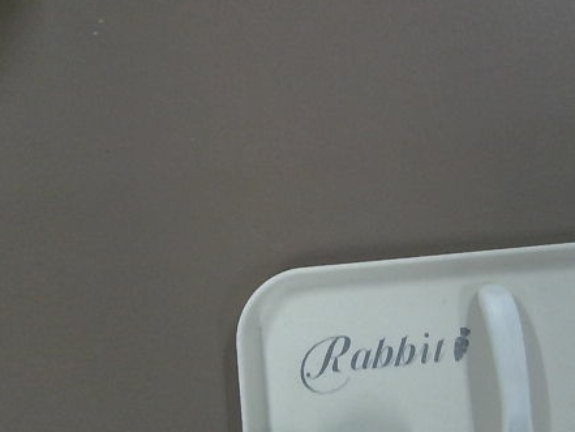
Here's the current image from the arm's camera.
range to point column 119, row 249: 31.6 cm.
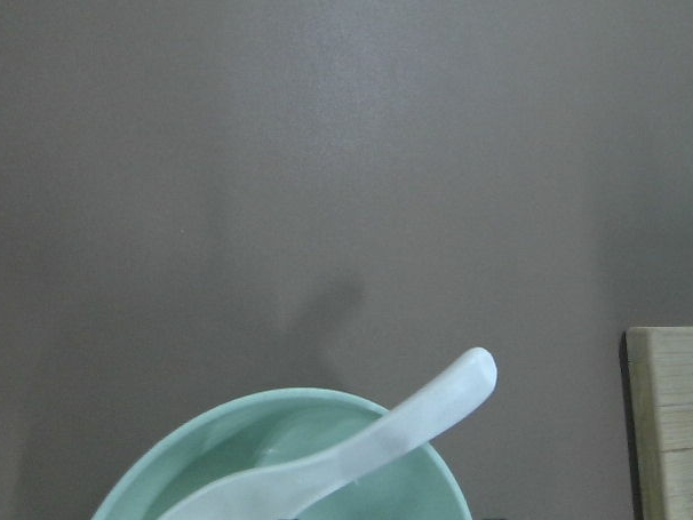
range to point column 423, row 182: 26.8 cm.
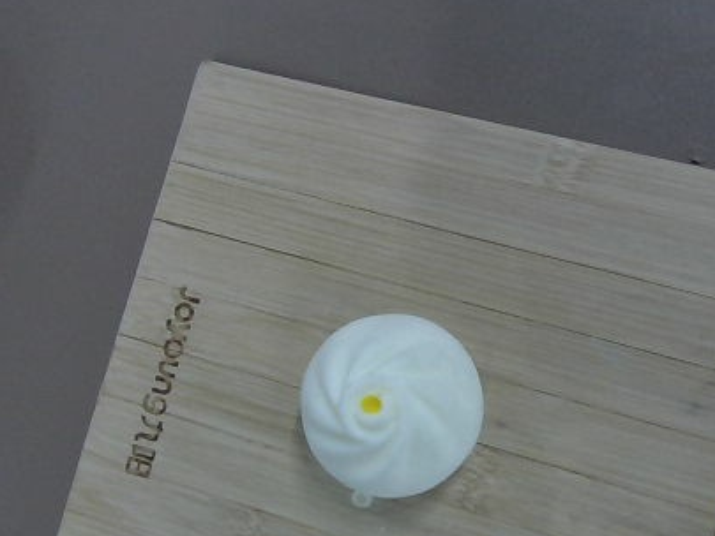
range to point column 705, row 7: 28.7 cm.
